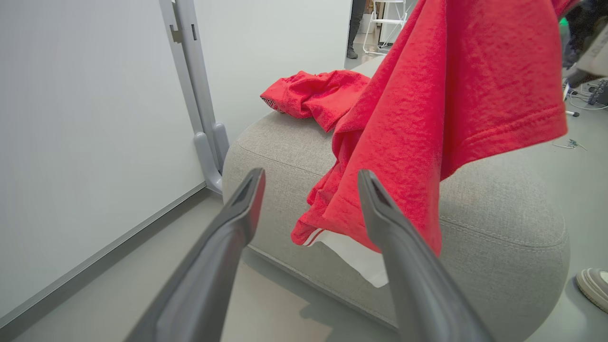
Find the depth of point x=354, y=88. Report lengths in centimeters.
Approximately 41.0 cm.
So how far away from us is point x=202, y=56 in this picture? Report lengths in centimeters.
The depth is 61.2 cm.
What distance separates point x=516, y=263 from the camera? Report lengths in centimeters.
It's about 25.8 cm away.
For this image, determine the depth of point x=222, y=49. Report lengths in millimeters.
About 654 mm.
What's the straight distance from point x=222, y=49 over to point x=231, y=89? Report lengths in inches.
Roughly 4.6 in.
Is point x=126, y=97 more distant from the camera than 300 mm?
Yes.
